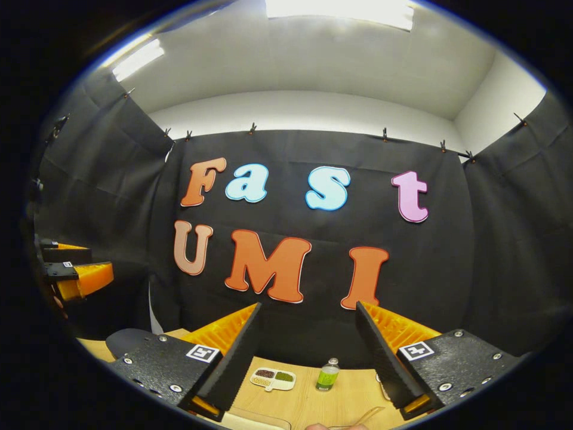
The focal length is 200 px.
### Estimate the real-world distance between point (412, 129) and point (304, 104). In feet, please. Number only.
3.6

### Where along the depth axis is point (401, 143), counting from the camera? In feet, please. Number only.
2.9

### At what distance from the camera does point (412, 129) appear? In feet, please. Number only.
4.4

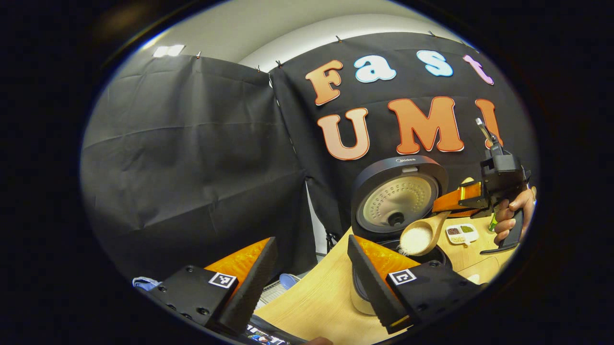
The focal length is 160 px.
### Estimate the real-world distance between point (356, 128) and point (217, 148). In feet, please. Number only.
2.3

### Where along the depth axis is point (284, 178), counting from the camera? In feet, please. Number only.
3.1

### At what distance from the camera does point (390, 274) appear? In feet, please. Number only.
0.2

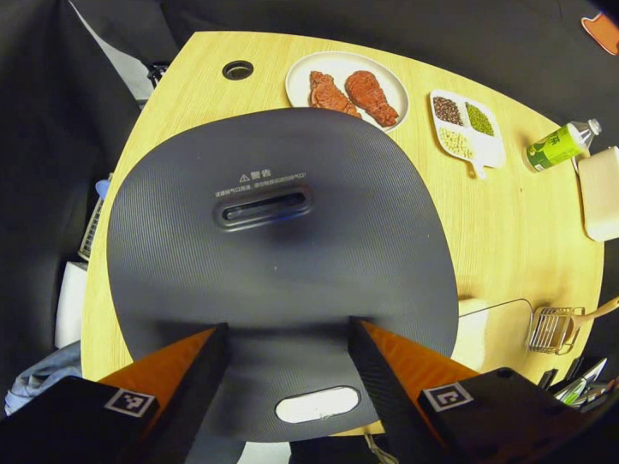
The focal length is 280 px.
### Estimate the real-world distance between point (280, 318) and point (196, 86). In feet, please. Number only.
1.4

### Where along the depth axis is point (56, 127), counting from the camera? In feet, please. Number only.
1.5

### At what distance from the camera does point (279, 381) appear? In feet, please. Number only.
0.5

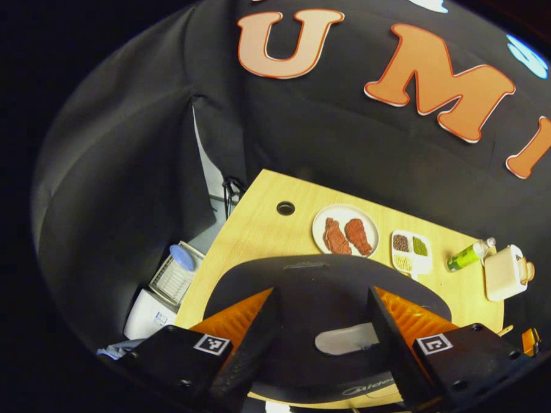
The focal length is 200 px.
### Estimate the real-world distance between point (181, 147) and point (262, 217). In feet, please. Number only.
1.9

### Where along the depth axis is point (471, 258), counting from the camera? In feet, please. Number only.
1.1

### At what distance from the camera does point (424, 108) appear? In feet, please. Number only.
1.0

